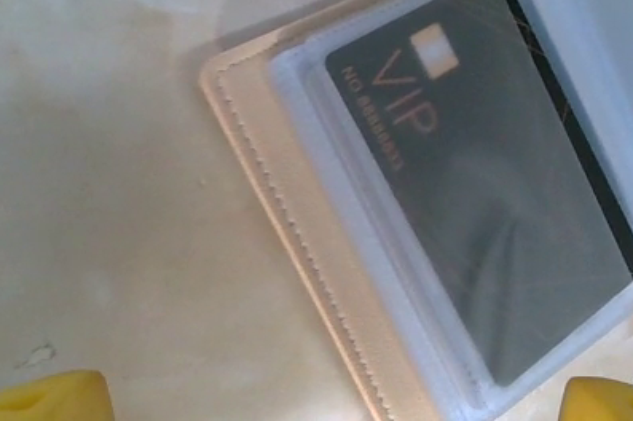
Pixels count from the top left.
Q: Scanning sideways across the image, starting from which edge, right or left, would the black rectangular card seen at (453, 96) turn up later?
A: left
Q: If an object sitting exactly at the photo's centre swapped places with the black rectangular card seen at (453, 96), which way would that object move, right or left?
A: right
